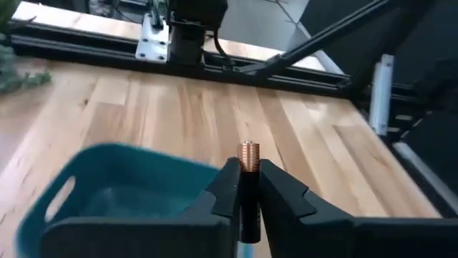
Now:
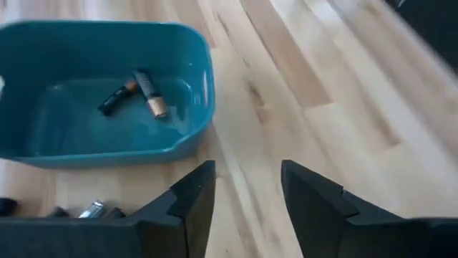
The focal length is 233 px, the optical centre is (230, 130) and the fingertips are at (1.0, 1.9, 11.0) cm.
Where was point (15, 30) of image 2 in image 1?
[103, 149]
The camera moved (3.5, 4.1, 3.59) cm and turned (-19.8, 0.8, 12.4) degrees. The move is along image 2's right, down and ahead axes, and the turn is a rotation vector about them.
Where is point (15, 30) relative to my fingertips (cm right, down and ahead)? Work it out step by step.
Same point in image 1: (103, 149)
Lens distortion: small
Without the rotation = (103, 149) rotated by (19.8, -0.8, -12.4) degrees = (96, 96)
Shift in x = 96 - 15 = 81 px
Pixels from centre = 96 - 230 = -134 px
Depth = (focal length · move right - pixels from centre · move ahead) / shift = (233 · 3.5 - (-134) · 3.59) / 81 = (815.5 - (-481.06)) / 81 = 1296.56 / 81 = 16.0 cm
Right of the camera ≈ -15.0 cm
Down from the camera ≈ -7.0 cm
From the fingertips = (right, down, depth) - fingertips = (-15.0, -7.0, 16.0) - (1.0, 1.9, 11.0) = (-16.0, -8.9, 5.0) cm
Between the fingers? no
